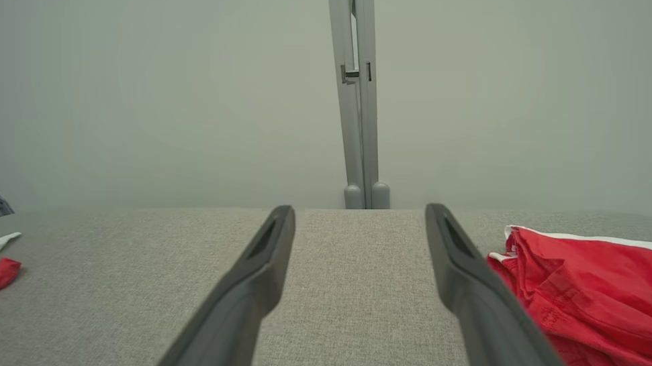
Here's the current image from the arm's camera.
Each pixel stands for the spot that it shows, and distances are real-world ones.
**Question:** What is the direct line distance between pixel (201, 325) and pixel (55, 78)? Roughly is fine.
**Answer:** about 80 cm

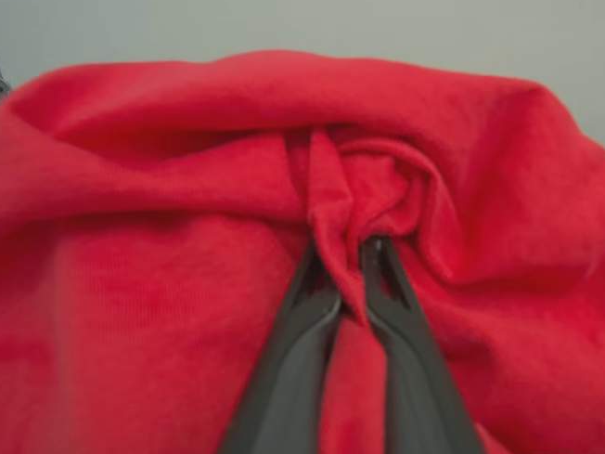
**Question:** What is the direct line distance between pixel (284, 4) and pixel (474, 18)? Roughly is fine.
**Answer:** about 17 cm

